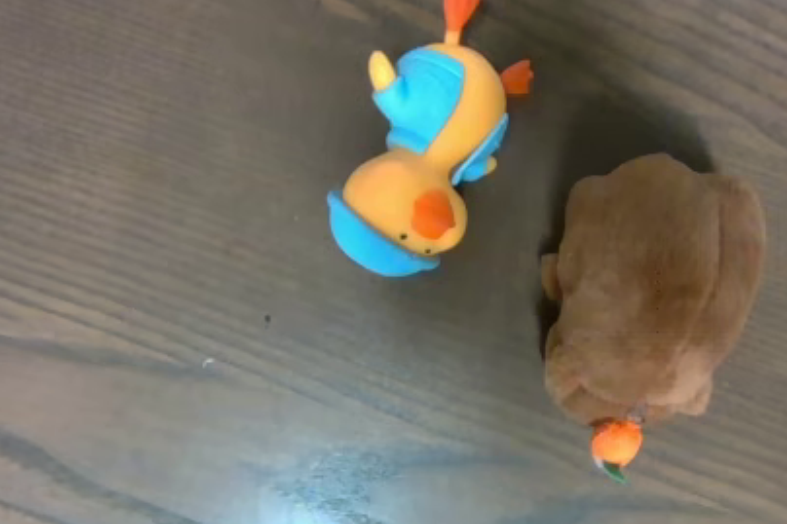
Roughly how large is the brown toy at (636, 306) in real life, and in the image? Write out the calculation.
Physical size ~ 10.7 cm
Endpoints: (588, 424), (693, 172)
Size in the image = sqrt((693 - 588)**2 + (424 - 172)**2) = 273 px
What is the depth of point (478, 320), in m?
0.301
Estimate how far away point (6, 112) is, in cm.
28.3
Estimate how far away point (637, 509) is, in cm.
30.6
